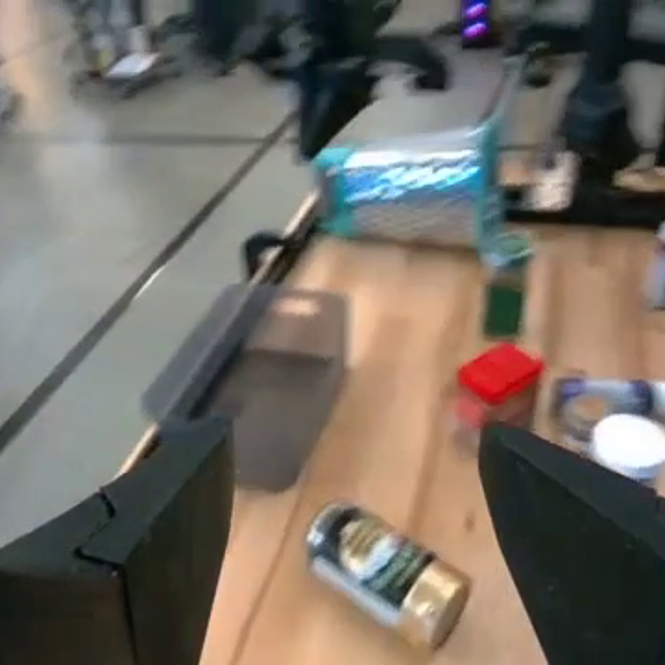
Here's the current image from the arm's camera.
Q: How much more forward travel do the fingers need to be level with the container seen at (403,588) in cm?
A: 20 centimeters
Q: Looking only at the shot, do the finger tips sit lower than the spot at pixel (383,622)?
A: no
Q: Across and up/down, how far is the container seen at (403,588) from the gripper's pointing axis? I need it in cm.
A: right by 5 centimeters; down by 21 centimeters
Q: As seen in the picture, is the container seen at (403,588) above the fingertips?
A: no
